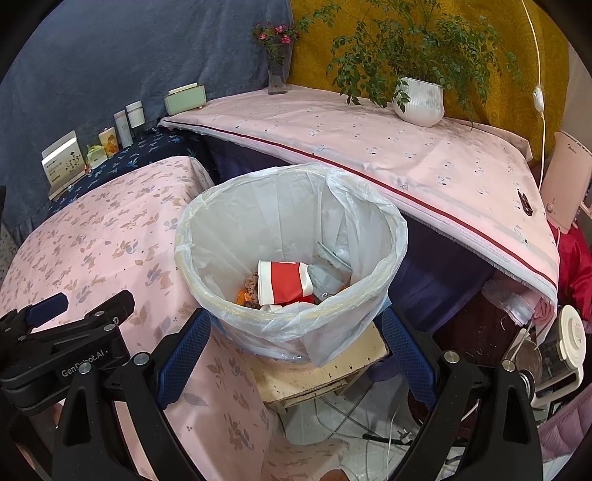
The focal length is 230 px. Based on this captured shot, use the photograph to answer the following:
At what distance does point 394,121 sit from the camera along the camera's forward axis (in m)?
0.512

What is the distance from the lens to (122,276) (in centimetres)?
21.1

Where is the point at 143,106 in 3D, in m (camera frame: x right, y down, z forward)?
(-0.734, -0.682, 0.748)

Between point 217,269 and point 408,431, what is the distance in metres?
0.887

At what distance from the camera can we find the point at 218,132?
0.499m

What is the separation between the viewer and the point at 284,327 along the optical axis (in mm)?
154

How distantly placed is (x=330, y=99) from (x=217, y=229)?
749 millimetres

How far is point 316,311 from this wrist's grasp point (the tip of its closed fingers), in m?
0.033

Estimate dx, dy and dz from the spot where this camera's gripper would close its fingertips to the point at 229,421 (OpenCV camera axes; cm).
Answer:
(-5.5, 9.9, 0.8)

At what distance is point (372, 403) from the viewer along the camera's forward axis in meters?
0.690

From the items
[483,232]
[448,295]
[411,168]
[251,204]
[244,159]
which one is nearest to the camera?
[483,232]

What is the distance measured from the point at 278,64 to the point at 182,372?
1261 mm

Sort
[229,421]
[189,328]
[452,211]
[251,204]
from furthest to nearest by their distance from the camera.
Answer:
1. [251,204]
2. [452,211]
3. [229,421]
4. [189,328]

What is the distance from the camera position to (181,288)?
0.648 feet

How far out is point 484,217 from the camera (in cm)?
20.5

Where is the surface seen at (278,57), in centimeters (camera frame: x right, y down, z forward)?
(-9.6, -93.9, 82.9)

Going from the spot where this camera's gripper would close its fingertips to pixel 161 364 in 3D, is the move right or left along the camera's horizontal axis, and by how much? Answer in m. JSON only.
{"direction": "left", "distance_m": 0.051}

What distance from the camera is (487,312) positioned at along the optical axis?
1.221 feet

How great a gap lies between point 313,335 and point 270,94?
1162 mm

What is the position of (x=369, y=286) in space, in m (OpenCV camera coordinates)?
(0.056, 0.029, 0.172)

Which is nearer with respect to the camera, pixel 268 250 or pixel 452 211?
pixel 452 211

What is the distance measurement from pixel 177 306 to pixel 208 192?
16.5 centimetres

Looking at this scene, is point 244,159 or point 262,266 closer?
point 262,266

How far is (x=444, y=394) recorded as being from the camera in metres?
0.049

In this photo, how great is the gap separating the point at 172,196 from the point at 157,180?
0.105 metres

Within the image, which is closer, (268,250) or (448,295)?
(268,250)

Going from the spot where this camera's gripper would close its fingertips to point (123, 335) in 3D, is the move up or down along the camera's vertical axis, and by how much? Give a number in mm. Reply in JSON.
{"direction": "down", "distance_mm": 46}
